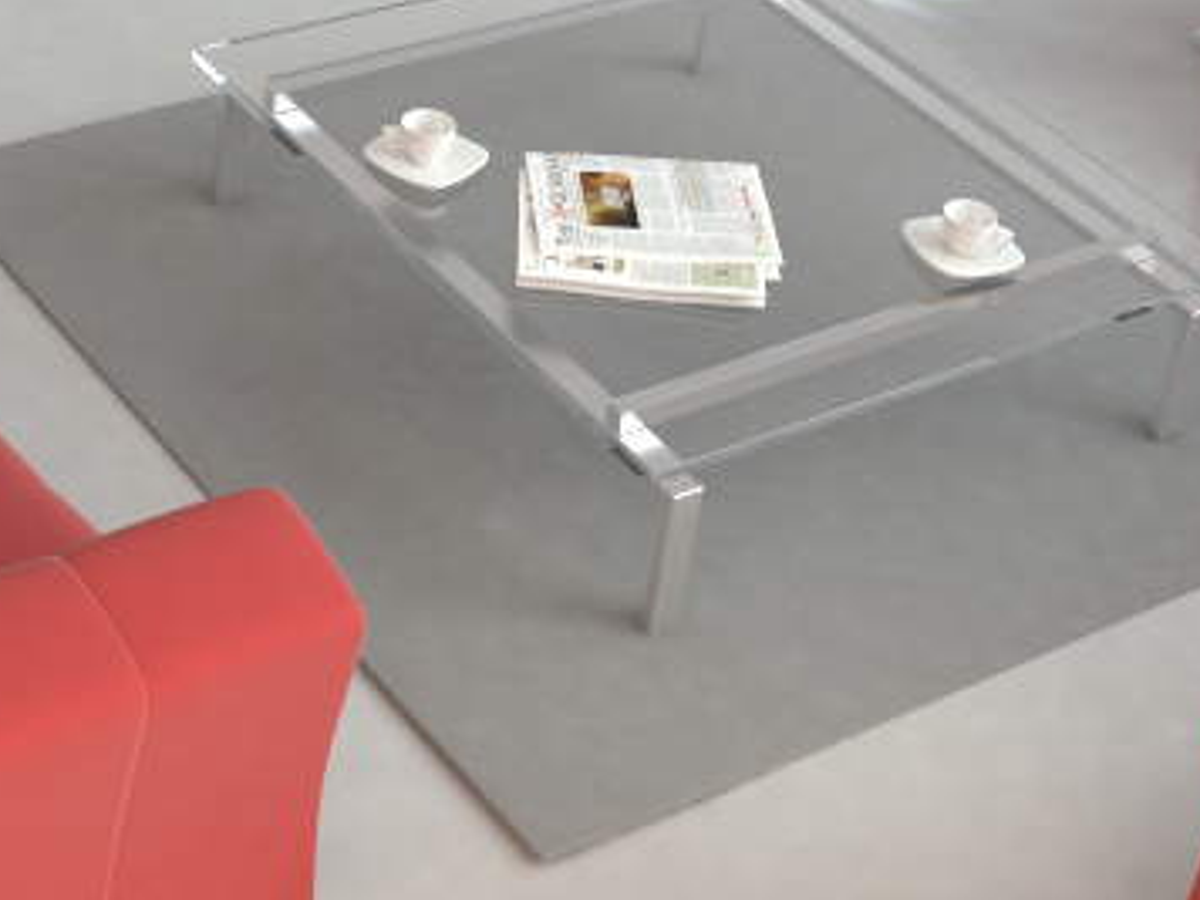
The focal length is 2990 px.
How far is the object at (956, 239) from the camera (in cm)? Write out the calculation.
Opposite edges: (926, 265), (1007, 227)
Physical size ≈ 12.7 cm
Size in pixels = √((1007 − 926)² + (265 − 227)²) = 89 px
Depth = focal length × physical size ÷ size in pixels = 2990 × 12.7 ÷ 89 = 426.7 cm
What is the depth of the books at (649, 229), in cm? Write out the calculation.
Opposite edges: (518, 224), (778, 239)
Physical size ≈ 36.5 cm
Size in pixels = √((778 − 518)² + (239 − 224)²) = 260 px
Depth = focal length × physical size ÷ size in pixels = 2990 × 36.5 ÷ 260 = 419.8 cm
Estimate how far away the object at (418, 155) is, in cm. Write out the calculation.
Opposite edges: (383, 128), (452, 190)
Physical size ≈ 13.2 cm
Size in pixels = √((452 − 383)² + (190 − 128)²) = 93 px
Depth = focal length × physical size ÷ size in pixels = 2990 × 13.2 ÷ 93 = 424.4 cm
